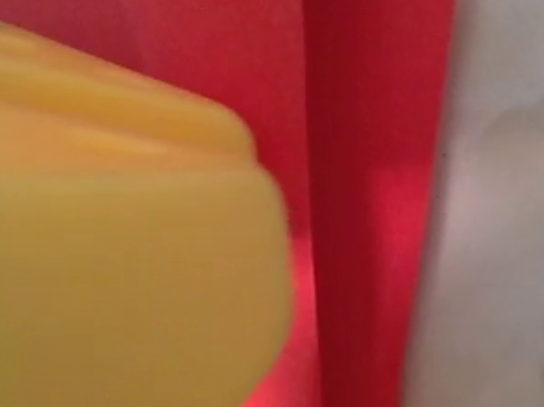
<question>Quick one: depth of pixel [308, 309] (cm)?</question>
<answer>8.0 cm</answer>
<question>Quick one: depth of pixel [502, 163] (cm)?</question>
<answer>7.4 cm</answer>
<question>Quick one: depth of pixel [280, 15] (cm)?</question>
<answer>7.7 cm</answer>
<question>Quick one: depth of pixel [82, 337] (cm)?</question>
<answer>3.9 cm</answer>
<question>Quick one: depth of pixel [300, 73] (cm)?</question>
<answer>7.6 cm</answer>
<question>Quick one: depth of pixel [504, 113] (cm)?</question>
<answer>7.3 cm</answer>
